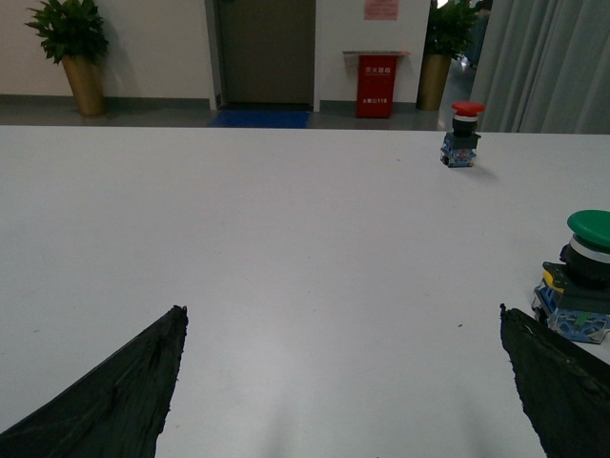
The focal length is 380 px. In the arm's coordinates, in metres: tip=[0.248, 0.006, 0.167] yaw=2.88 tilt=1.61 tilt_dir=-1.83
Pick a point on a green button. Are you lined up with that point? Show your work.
Green button: at (579, 277)
Where the gripper would land if it went straight down: below the image
Offset right in the image ≈ 0.142 m
Offset up in the image ≈ 0.098 m
Image right, in the arm's axes = (cos(yaw), sin(yaw)) = (cos(2.88), sin(2.88)) = (-0.966, 0.259)
Image up, in the arm's axes = (-sin(yaw), cos(yaw)) = (-0.259, -0.966)
Move = offset right * image right + offset up * image up = 0.142 * (-0.966, 0.259) + 0.098 * (-0.259, -0.966) = (-0.163, -0.058) m
Goal = tip + move = (0.248, 0.006) + (-0.163, -0.058) = (0.085, -0.052) m
Distance to move = sqrt((-0.163)^2 + (-0.058)^2) = 0.173 m
Lined up (within 0.02 m)? 0.173 >= 0.02, so no
